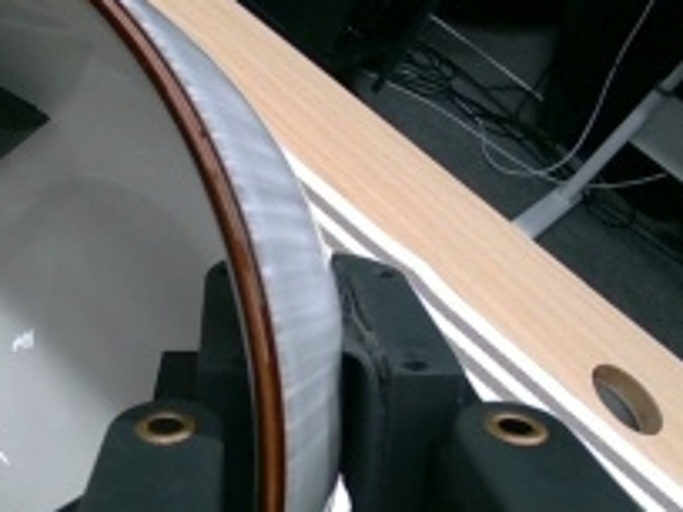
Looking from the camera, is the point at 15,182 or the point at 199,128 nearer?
the point at 199,128

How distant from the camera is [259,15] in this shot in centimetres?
177.6

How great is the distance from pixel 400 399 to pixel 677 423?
461 mm

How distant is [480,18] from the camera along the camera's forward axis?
2.296 meters

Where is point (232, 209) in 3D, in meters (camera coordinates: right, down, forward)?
(-0.011, -0.005, 0.070)

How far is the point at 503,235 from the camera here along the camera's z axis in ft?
1.766

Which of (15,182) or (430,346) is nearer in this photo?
(430,346)

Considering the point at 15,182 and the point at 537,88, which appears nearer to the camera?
the point at 15,182

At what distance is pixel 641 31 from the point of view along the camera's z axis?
1934mm

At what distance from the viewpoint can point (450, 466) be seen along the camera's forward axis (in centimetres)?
7.0

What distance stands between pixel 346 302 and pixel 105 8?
4.5 centimetres

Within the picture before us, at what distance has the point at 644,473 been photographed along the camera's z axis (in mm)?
427

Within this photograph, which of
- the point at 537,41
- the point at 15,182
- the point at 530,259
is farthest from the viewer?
the point at 537,41

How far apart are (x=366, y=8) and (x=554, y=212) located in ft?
2.366

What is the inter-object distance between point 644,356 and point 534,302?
0.087 m

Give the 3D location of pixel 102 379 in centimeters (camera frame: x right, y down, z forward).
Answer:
(-4.8, 2.5, 14.0)

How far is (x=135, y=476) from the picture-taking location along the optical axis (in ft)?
0.197

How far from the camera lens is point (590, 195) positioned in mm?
2203

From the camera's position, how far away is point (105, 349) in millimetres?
141

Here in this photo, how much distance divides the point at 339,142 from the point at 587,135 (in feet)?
5.723

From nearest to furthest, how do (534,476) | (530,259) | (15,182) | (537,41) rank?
(534,476) → (15,182) → (530,259) → (537,41)

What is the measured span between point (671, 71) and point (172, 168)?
1.990 meters

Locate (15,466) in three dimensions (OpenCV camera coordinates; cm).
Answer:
(-6.5, 4.2, 13.8)
